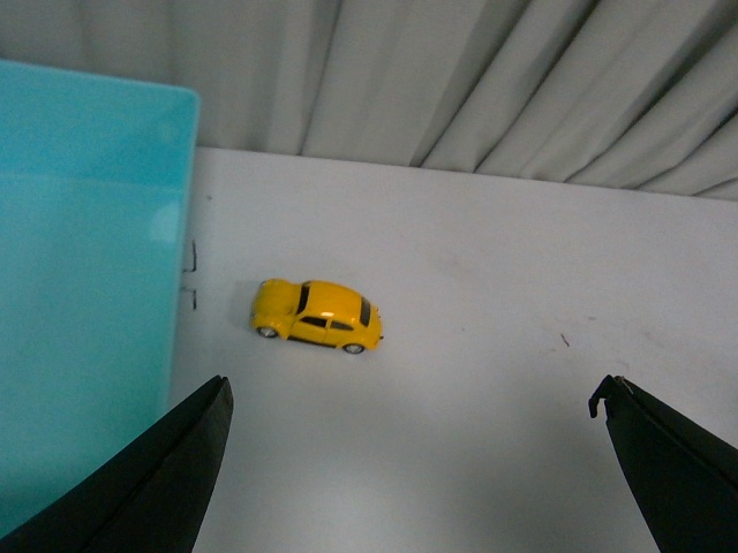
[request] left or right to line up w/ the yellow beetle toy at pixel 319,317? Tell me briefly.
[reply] Going by the photo, left.
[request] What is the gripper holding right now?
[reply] Nothing
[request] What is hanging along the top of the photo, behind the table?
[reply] A grey curtain
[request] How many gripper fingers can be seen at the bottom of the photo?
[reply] There are two gripper fingers.
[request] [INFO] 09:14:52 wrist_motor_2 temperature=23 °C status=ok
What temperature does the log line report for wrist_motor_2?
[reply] 23 °C
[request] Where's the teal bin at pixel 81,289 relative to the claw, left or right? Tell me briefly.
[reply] The answer is left.
